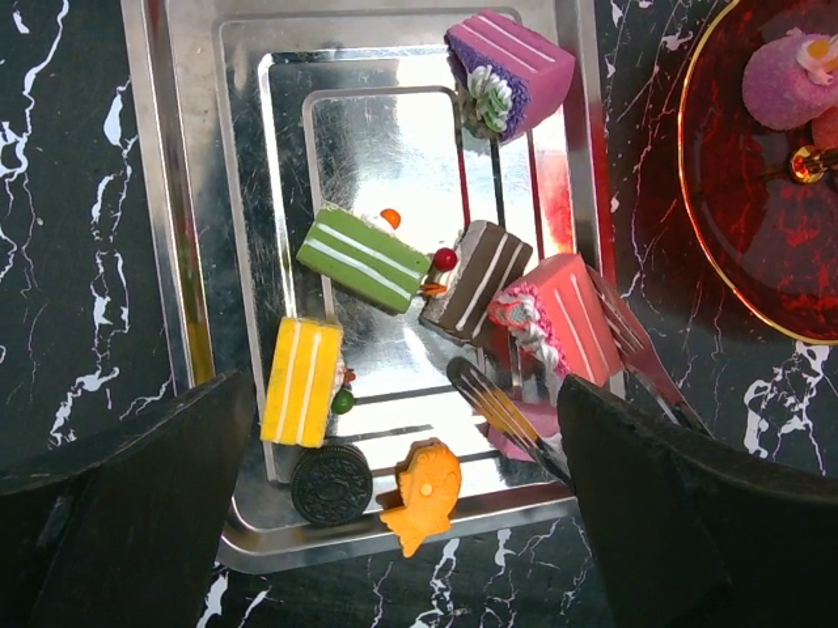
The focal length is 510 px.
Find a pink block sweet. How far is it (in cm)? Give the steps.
Position in the image: (551, 310)
Edge pixels: (526, 274), (604, 382)
Apparent size = √((604 − 526)² + (382 − 274)²) = 133 px
Physical size ≈ 6.6 cm
Depth = focal length × physical size ÷ apparent size = 510 × 6.6 ÷ 133 = 25.3 cm
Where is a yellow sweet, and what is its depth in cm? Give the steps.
Position in the image: (307, 353)
Edge pixels: (291, 444), (312, 322)
Apparent size = √((312 − 291)² + (444 − 322)²) = 124 px
Physical size ≈ 6.3 cm
Depth = focal length × physical size ÷ apparent size = 510 × 6.3 ÷ 124 = 25.9 cm
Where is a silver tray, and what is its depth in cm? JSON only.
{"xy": [275, 110], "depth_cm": 28.0}
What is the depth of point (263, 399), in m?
0.288
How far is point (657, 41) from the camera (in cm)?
31.6
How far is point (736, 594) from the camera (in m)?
0.068
